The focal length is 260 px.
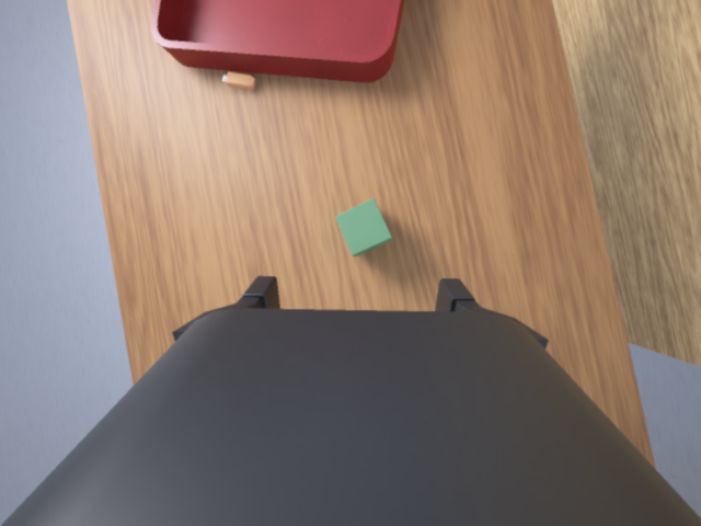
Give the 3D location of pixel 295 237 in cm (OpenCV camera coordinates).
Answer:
(-6.5, -3.0, 31.3)

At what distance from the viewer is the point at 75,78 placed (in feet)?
3.605

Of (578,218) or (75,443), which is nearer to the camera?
(578,218)

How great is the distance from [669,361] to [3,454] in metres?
2.555

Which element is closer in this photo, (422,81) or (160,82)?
(422,81)

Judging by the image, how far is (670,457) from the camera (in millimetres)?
783

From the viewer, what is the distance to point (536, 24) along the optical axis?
27.3 centimetres

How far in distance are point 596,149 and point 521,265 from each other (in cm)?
47.9

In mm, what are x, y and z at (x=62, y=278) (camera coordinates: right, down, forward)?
(-1207, 67, 1112)

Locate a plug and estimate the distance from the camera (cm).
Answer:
[240,80], 31.4 cm

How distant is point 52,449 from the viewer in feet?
3.685

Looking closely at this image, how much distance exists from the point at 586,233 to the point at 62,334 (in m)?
1.708

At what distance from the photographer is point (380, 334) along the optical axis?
0.064 metres

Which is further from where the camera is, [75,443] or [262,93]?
[75,443]

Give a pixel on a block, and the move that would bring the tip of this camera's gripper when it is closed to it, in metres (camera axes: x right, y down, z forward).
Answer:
[364, 228], offset (0.010, -0.052, 0.123)

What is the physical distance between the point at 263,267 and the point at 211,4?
0.329 meters

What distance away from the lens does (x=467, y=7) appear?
283 millimetres

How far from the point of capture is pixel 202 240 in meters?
0.331

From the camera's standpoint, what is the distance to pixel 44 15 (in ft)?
3.679
